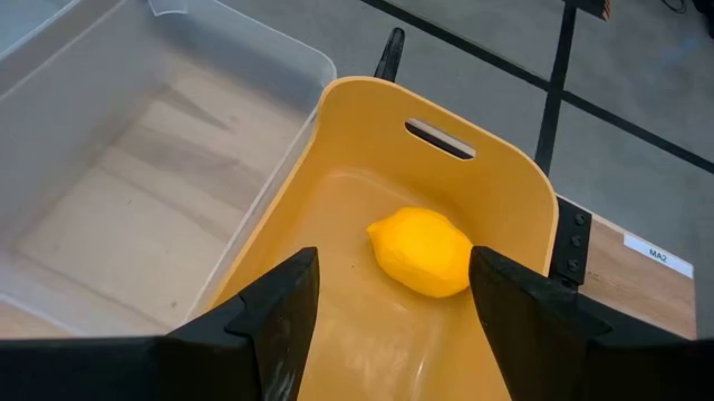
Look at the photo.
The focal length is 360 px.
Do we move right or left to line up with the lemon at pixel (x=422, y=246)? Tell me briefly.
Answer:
Right.
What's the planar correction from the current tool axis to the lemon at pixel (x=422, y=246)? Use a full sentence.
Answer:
It's 2.3 centimetres right and 4.2 centimetres down in the gripper's frame.
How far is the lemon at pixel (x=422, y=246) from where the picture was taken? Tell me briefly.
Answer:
20.9 centimetres.
